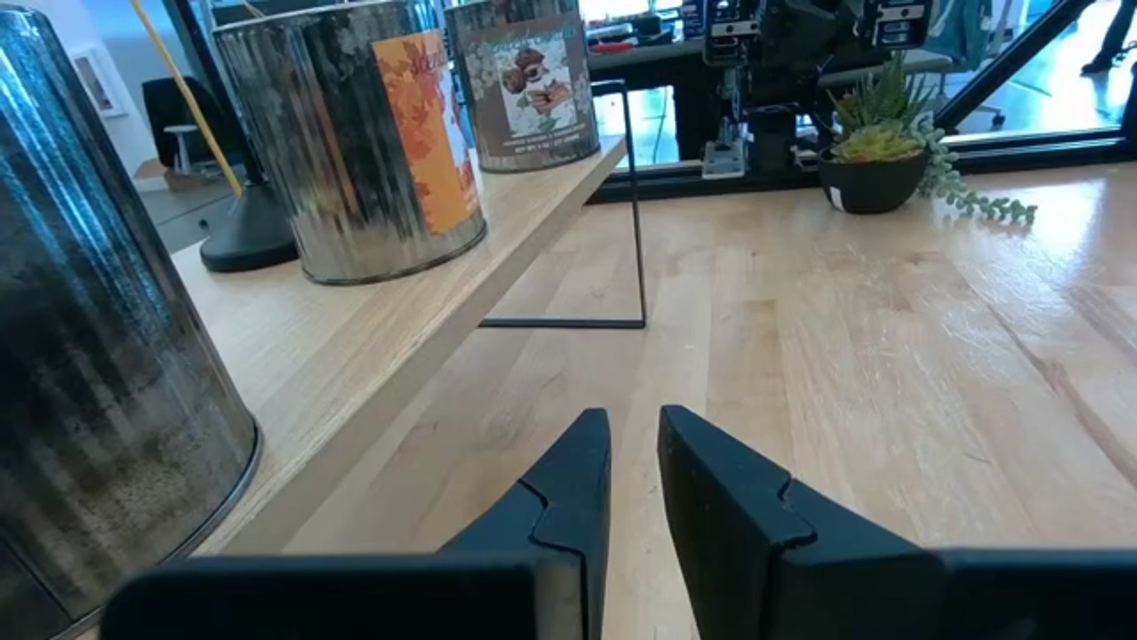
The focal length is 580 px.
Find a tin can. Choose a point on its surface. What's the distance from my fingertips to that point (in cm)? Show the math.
Where the fingertips would meet: at (626, 426), depth ≈ 11.0 cm
Tin can: at (338, 68), depth ≈ 17.2 cm
Forward = object depth − fingertip depth = 17.2 − 11.0 = 6.2 cm
Right of the fingertips ≈ -8.1 cm
Down from the fingertips ≈ -9.7 cm
Straight-line distance = √(forward² + right² + down²) = √(6.2² + (-8.1)² + (-9.7)²) = 14.1 cm
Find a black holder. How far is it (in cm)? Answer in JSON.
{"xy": [571, 322], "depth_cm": 46.8}
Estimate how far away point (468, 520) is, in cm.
29.8
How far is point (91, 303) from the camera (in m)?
0.090
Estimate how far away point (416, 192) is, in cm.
19.8
